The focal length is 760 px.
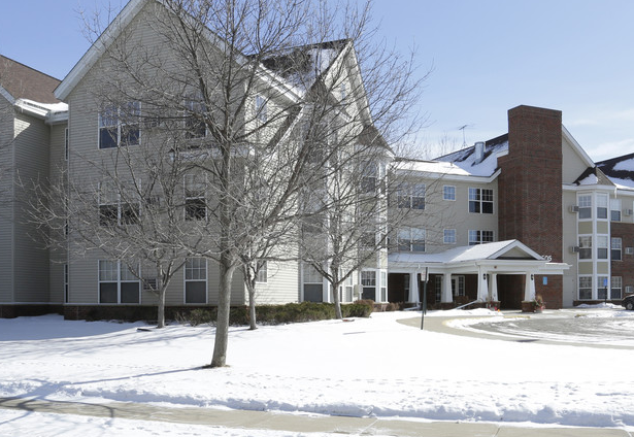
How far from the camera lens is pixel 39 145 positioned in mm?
30836

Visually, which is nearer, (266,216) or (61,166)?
(266,216)

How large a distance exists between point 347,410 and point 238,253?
441cm

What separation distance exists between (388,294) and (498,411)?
3583cm

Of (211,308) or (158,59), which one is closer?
(158,59)

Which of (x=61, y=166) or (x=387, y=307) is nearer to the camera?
(x=61, y=166)

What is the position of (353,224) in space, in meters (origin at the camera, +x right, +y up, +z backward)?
(1.22, -0.18, -25.52)

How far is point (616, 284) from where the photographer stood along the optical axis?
176ft

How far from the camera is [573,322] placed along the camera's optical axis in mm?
33314

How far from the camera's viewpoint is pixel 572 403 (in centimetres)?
1086

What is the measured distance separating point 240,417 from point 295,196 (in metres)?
5.90

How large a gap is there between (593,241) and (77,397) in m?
45.3

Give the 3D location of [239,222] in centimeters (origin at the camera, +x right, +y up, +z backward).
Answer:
(-142, -6, -1421)

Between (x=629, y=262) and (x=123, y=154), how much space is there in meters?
44.1

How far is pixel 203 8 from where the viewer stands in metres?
14.8

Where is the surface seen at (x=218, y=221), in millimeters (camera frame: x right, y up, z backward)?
(-1909, -40, -14946)

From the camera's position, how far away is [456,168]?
5054cm

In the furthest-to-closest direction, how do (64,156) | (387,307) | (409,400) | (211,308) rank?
(387,307) → (64,156) → (211,308) → (409,400)

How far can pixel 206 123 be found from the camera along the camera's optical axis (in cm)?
1502

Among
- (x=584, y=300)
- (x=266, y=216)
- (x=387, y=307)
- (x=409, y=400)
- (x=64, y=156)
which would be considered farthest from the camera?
(x=584, y=300)

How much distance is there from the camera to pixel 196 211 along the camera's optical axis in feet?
64.2

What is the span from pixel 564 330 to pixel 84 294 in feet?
58.0

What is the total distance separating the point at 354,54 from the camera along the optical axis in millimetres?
15860
